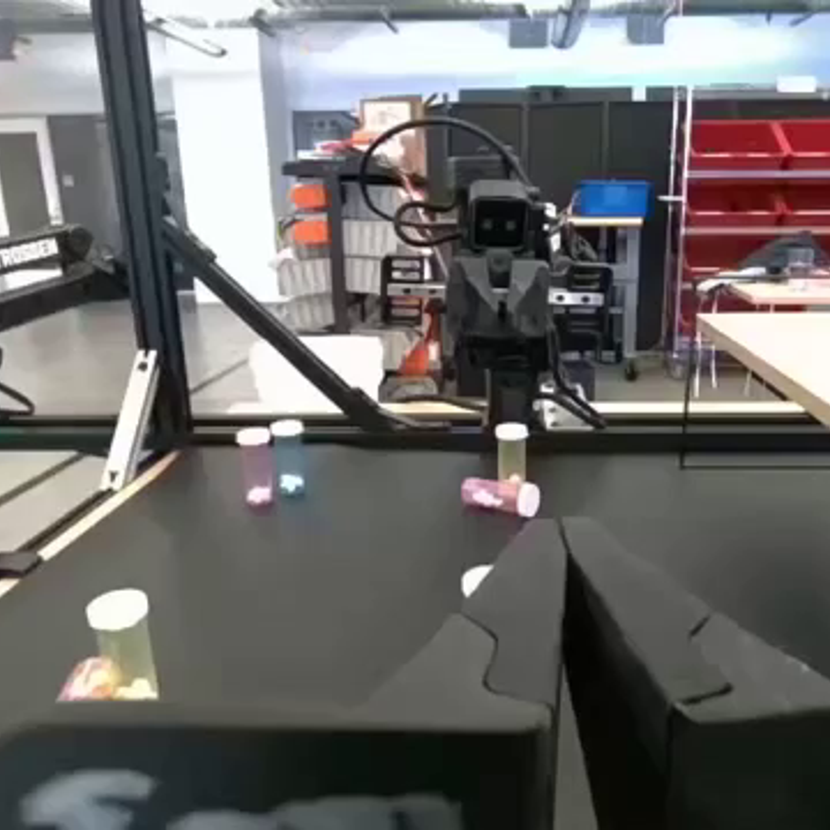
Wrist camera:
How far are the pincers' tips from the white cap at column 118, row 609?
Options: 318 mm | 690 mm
318 mm
